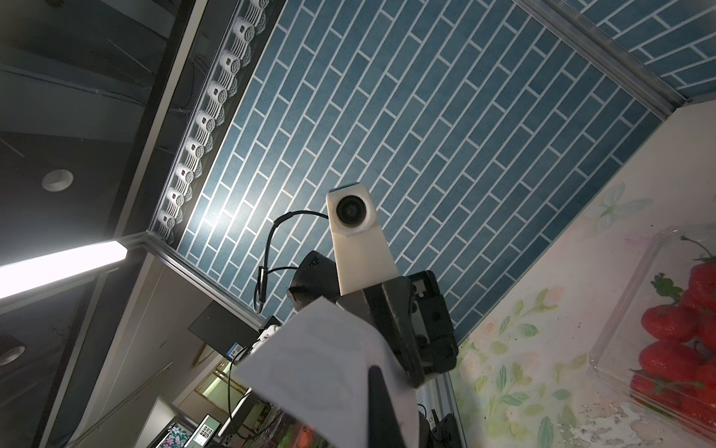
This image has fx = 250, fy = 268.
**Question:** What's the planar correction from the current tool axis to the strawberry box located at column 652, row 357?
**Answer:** 29.6cm right and 13.3cm down

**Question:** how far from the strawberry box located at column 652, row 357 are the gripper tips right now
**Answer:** 34.5cm

